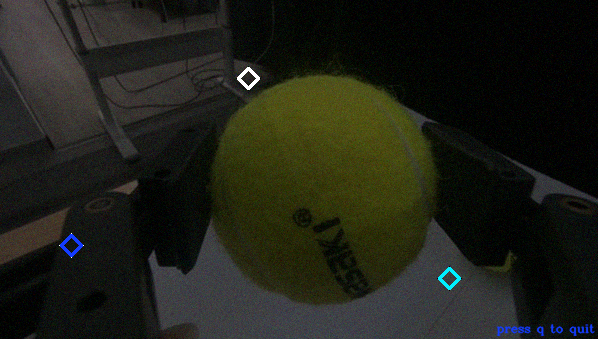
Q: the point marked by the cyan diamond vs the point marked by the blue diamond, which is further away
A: The point marked by the cyan diamond
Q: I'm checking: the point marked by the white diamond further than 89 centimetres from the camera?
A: Yes
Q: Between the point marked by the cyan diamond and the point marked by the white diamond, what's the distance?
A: 206.5 centimetres
